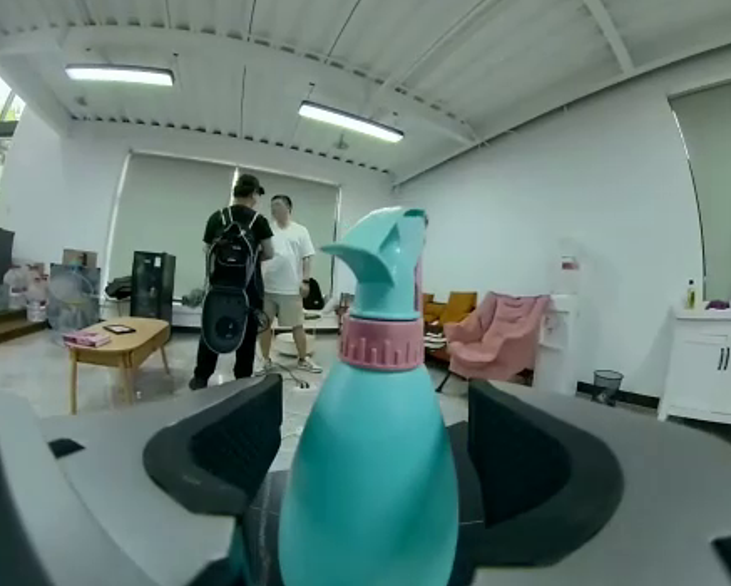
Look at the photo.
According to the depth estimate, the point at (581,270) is 1.77 m from the camera.
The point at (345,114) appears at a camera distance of 2.17 m.
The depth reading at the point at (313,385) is 2.20 m.
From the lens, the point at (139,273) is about 2.29 m away.
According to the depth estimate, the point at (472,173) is 3.06 m from the camera.
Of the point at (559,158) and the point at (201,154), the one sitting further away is the point at (201,154).
